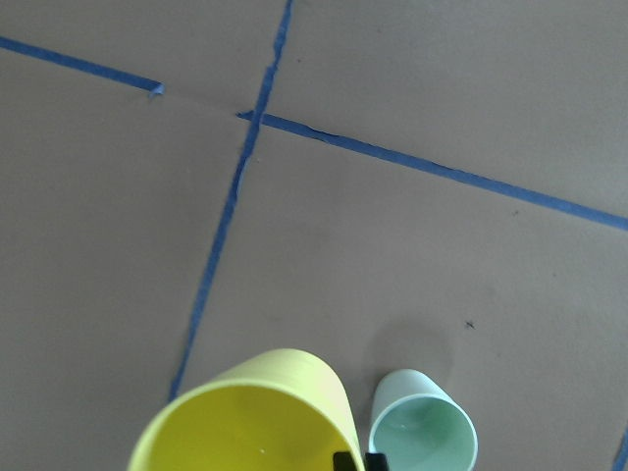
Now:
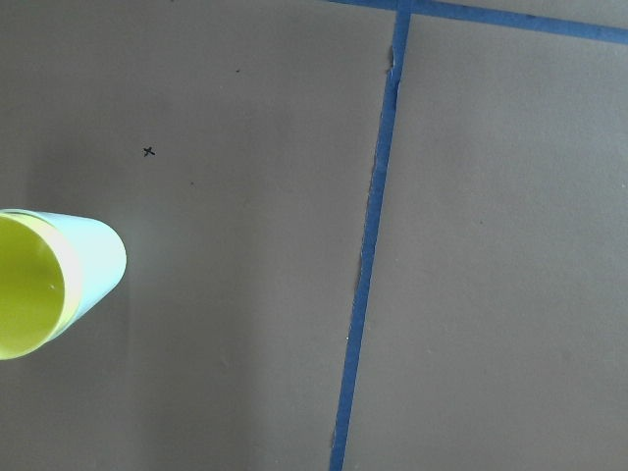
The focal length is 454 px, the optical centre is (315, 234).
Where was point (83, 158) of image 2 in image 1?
[419, 323]
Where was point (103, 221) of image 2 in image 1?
[424, 374]
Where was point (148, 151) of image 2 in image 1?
[469, 324]
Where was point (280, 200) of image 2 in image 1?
[569, 382]
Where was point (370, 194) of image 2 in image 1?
out of view
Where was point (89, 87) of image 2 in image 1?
[436, 270]
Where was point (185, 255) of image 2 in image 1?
[484, 412]
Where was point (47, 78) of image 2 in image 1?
[404, 257]
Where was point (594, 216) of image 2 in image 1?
out of view
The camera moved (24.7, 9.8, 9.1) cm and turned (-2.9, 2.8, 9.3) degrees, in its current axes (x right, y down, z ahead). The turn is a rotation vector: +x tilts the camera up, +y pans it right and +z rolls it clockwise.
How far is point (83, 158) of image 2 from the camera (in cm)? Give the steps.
Match in image 1: (419, 323)
Lens distortion: small
Corrected for the turn = (419, 323) rotated by (2.9, -2.8, -9.3) degrees = (406, 283)
Parallax in x = 406 - 83 = 323 px
Pixels from centre = 406 - 315 = 91 px
Depth = (focal length * move right - pixels from centre * move ahead) / parallax = (454 * 24.7 - 91 * 9.1) / 323 = (11213.8 - 828.1) / 323 = 10385.7 / 323 = 32.2 cm
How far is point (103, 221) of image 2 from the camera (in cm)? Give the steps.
Match in image 1: (424, 374)
Lens distortion: small
Corrected for the turn = (424, 374) rotated by (2.9, -2.8, -9.3) degrees = (418, 331)
Parallax in x = 418 - 103 = 315 px
Pixels from centre = 418 - 315 = 103 px
Depth = (focal length * move right - pixels from centre * move ahead) / parallax = (454 * 24.7 - 103 * 9.1) / 315 = (11213.8 - 937.3) / 315 = 10276.5 / 315 = 32.6 cm
